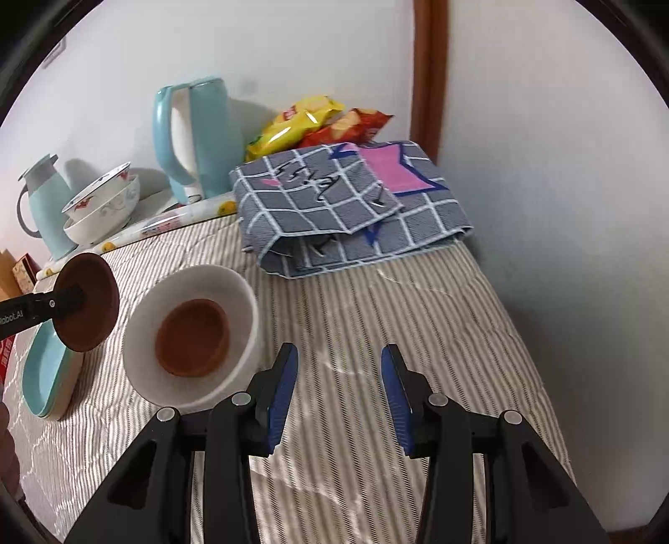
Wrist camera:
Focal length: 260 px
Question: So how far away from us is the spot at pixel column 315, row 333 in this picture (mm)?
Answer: From the viewpoint of this photo, the spot at pixel column 315, row 333 is 222mm away.

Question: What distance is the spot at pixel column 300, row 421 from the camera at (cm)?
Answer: From the viewpoint of this photo, the spot at pixel column 300, row 421 is 17.3cm away.

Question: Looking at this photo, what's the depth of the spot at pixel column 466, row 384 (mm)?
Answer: In this image, the depth of the spot at pixel column 466, row 384 is roughly 185mm.

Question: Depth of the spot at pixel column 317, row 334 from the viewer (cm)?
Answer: The estimated depth of the spot at pixel column 317, row 334 from the camera is 22.2cm.

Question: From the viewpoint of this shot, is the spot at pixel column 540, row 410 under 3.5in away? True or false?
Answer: False.

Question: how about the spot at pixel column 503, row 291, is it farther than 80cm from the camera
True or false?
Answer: False.

